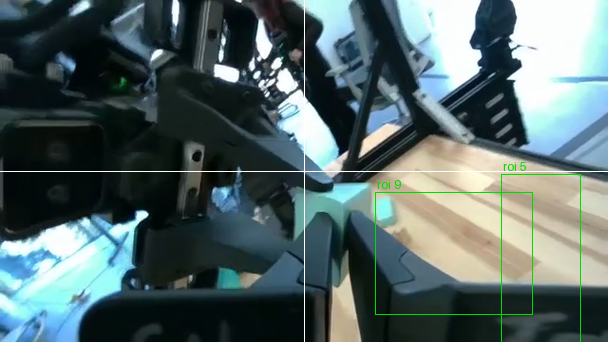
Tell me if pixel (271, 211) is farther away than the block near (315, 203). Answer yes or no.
yes
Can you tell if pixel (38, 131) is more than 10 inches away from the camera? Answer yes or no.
no
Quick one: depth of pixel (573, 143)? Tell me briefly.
Close to 60.5 inches.
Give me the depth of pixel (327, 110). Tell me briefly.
Estimated at 96.4 inches.
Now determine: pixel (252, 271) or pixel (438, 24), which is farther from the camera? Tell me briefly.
I think pixel (438, 24).
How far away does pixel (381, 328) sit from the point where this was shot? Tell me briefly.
I'd say 2.5 inches.
